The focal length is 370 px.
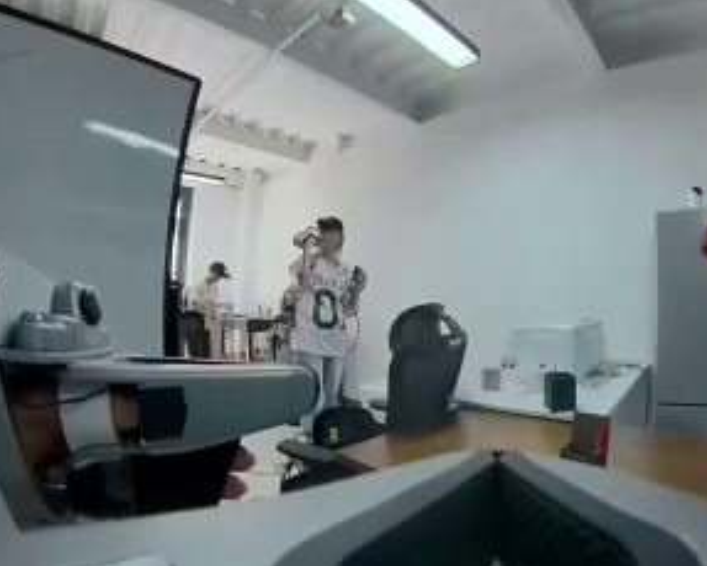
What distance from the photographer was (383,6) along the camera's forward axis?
1.567 metres

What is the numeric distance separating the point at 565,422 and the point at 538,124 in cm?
208.6

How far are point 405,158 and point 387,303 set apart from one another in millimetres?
1282

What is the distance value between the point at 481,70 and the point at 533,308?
1.823 m

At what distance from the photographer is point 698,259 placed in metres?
1.044

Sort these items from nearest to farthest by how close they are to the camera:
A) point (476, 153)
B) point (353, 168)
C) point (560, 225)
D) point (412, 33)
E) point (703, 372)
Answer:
point (703, 372) → point (412, 33) → point (560, 225) → point (476, 153) → point (353, 168)

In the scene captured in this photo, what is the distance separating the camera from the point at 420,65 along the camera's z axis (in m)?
2.562

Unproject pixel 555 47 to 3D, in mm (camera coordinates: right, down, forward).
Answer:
(1234, -1626, 1981)

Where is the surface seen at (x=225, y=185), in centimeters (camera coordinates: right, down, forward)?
(-175.3, -126.2, 518.3)

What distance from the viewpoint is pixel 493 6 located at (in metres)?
1.812

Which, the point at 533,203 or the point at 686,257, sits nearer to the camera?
the point at 686,257

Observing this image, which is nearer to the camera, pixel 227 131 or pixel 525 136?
pixel 525 136

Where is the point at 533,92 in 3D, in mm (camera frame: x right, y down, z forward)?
(1198, -1403, 2265)

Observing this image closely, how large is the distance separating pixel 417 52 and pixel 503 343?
2.172 meters

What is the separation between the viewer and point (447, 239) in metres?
2.782

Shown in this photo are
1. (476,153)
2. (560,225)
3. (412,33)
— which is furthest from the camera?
(476,153)

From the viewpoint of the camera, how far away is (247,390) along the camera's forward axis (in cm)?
17.5

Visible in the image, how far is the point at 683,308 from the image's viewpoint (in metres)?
1.083

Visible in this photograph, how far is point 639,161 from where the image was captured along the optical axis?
5.488 ft

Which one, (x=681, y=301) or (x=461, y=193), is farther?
(x=461, y=193)

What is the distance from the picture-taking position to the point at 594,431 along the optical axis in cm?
59.5

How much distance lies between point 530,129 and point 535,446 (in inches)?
87.26

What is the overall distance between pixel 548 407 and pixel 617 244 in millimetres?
1313
